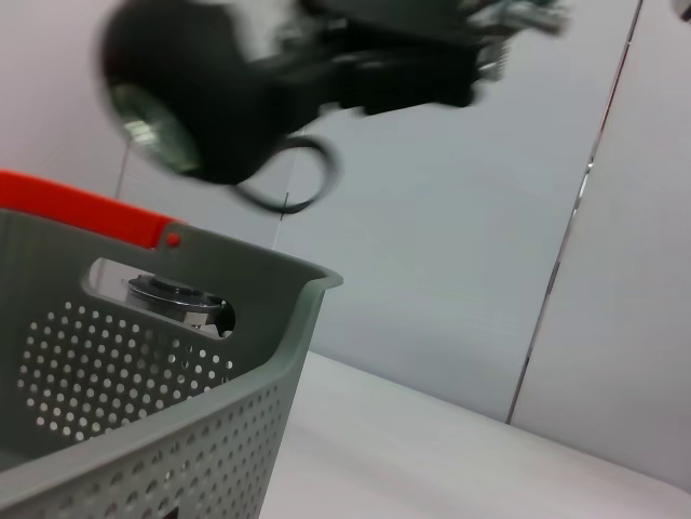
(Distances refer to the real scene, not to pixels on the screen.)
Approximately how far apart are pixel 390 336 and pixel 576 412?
0.246 metres

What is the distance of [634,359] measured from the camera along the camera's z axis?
30.91 inches

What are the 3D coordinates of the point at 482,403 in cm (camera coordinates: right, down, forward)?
(18.3, 17.8, 84.1)

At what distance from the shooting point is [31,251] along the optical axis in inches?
16.90

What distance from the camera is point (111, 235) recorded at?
0.423 metres

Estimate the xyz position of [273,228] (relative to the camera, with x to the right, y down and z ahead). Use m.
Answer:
(-0.092, -0.051, 0.940)

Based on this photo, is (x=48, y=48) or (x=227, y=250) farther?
(x=48, y=48)

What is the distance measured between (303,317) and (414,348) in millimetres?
587

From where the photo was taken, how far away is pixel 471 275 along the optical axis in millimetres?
846

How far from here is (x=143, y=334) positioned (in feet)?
1.375

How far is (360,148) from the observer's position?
0.899 metres

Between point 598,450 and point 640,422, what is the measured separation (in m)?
0.059

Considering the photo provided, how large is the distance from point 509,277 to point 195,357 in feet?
1.712

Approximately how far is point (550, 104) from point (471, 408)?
15.48 inches

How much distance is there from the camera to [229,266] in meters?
0.398

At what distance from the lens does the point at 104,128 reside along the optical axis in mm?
566

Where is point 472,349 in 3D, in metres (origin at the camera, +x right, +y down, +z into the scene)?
(0.172, 0.110, 0.845)

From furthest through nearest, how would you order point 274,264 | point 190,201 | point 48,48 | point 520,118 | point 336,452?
point 520,118 > point 190,201 > point 336,452 > point 48,48 > point 274,264

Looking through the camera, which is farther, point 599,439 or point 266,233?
point 266,233

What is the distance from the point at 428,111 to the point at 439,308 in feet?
0.850

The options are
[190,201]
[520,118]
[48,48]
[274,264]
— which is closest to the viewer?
[274,264]

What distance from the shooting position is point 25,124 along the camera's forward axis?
49.2 cm

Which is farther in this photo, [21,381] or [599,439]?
[599,439]
